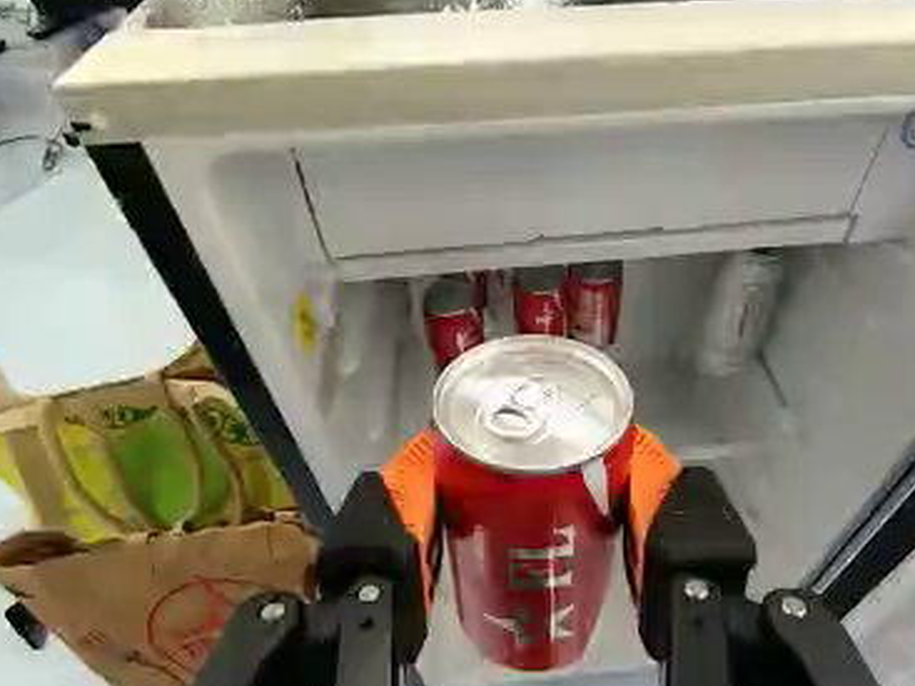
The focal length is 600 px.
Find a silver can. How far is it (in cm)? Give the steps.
Pixel: (744, 298)
Edge pixels: (708, 302), (770, 321)
Apparent span = sqrt((770 - 708)**2 + (321 - 302)**2) = 65 px
True span ~ 6.0 cm
Distance from the camera = focal length * true span / apparent span = 600 * 6.0 / 65 = 55.4 cm
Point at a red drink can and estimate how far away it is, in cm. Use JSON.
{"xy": [539, 285], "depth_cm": 57.0}
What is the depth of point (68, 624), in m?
0.619
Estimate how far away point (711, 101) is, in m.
0.220
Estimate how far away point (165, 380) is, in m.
0.761
